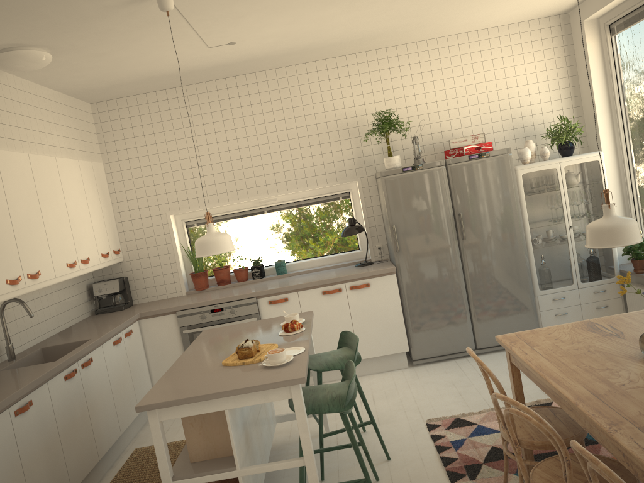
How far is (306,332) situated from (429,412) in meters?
1.26

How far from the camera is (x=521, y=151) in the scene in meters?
4.86

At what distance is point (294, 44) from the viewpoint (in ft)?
14.9

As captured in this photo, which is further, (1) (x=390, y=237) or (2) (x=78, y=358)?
(1) (x=390, y=237)

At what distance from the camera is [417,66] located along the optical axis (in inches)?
206

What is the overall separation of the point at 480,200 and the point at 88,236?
3.37 meters

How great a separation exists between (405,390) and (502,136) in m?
2.56

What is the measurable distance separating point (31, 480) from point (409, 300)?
122 inches

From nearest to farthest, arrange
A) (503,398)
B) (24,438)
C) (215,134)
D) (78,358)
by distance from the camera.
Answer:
(503,398)
(24,438)
(78,358)
(215,134)

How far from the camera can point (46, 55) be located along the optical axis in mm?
3576

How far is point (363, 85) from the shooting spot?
17.3 feet

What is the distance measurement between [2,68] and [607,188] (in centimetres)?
477

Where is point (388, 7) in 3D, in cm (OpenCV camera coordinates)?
(49, -167, 405)

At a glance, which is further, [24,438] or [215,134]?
[215,134]

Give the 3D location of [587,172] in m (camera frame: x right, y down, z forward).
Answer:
(2.31, -0.56, 4.86)

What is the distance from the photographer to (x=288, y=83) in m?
5.27

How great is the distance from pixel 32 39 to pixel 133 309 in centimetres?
254

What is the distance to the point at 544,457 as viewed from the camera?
3.09 m

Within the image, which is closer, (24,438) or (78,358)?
(24,438)

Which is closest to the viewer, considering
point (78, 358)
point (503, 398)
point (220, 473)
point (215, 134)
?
point (503, 398)

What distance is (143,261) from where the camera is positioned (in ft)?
17.8

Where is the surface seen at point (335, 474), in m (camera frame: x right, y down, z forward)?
(0.08, 1.42, 3.34)

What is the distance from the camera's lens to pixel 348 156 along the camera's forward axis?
5314mm
